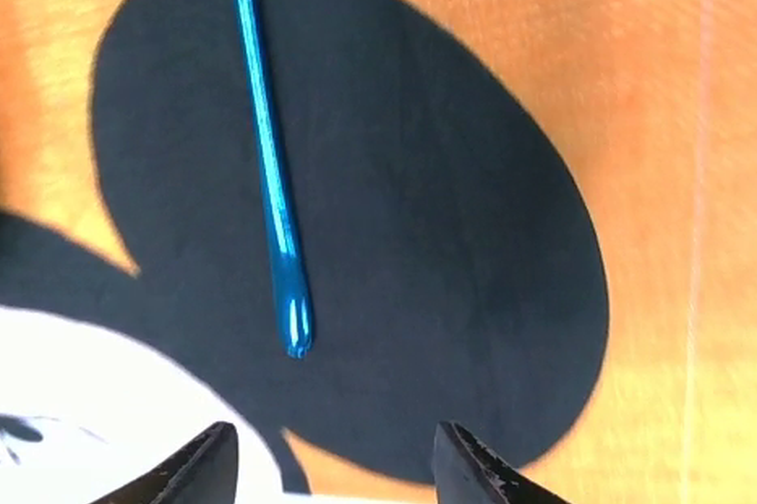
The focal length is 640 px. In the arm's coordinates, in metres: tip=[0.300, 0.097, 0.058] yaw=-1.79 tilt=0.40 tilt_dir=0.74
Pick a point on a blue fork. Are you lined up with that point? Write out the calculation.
Blue fork: at (294, 313)
Going straight down, the gripper lands at: (384, 329)
Error right in the picture: about -0.027 m
Error up in the picture: about 0.000 m
Picture right, in the arm's axes = (cos(yaw), sin(yaw)) = (cos(-1.79), sin(-1.79)) = (-0.217, -0.976)
Picture up, in the arm's axes = (-sin(yaw), cos(yaw)) = (0.976, -0.217)
Move = error right * picture right + error up * picture up = -0.027 * (-0.217, -0.976) + 0.000 * (0.976, -0.217) = (0.006, 0.026) m
Goal = tip + move = (0.300, 0.097) + (0.006, 0.026) = (0.306, 0.123) m
Length of the move = sqrt(0.006^2 + 0.026^2) = 0.027 m
Lined up (within 0.02 m)? 0.027 >= 0.02, so no
